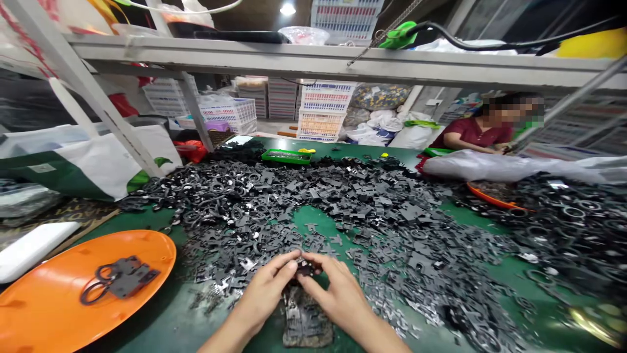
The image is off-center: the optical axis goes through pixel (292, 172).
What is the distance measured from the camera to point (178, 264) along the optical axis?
0.341 meters

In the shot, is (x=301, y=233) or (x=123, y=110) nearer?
(x=301, y=233)

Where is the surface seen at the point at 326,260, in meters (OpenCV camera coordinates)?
(0.054, 0.185, 0.247)

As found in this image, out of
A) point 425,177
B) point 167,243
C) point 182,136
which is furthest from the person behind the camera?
point 182,136

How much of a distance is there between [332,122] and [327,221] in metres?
1.943

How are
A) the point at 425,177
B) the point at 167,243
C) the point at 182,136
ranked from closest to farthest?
the point at 167,243 → the point at 425,177 → the point at 182,136

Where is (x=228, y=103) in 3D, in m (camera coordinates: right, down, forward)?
(-0.988, -1.420, 2.424)

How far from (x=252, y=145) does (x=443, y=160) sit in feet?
3.235

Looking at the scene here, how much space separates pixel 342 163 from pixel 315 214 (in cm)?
38.5

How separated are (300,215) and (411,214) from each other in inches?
12.44

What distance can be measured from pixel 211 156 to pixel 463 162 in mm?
1115

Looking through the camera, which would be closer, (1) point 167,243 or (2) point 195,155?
(1) point 167,243

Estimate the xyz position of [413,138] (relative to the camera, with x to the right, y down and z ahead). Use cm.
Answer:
(156.7, -58.2, 200.7)

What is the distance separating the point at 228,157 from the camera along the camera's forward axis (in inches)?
29.69

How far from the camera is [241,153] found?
0.810m

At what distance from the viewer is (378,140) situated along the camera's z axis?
2.331m

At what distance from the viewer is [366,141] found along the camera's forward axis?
7.522ft

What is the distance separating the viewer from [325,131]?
210.3 cm

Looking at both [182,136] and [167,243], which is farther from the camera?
[182,136]

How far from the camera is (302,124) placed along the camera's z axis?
7.096 ft

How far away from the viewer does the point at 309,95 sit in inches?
71.95

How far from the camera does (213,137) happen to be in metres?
1.076

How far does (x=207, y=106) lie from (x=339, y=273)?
119.42 inches
